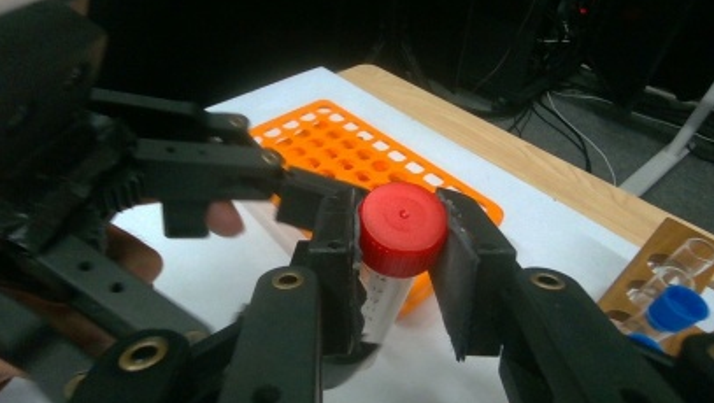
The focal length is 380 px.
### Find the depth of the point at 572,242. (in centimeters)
34.5 cm

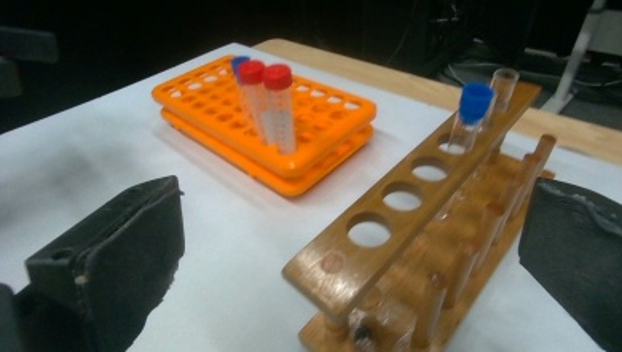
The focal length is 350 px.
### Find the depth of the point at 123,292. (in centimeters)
6.6 cm

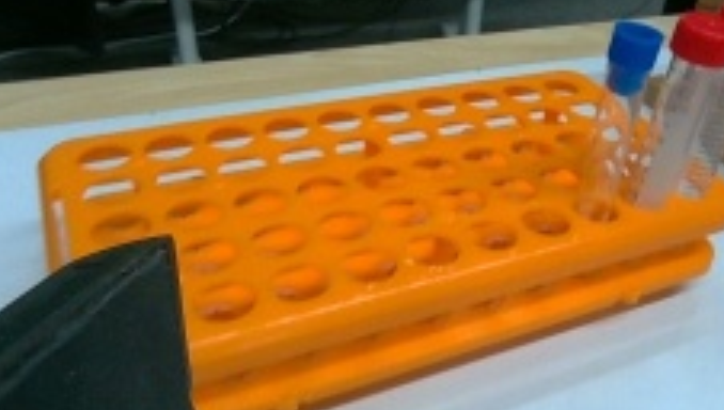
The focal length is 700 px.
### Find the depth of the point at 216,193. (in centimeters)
25.3 cm

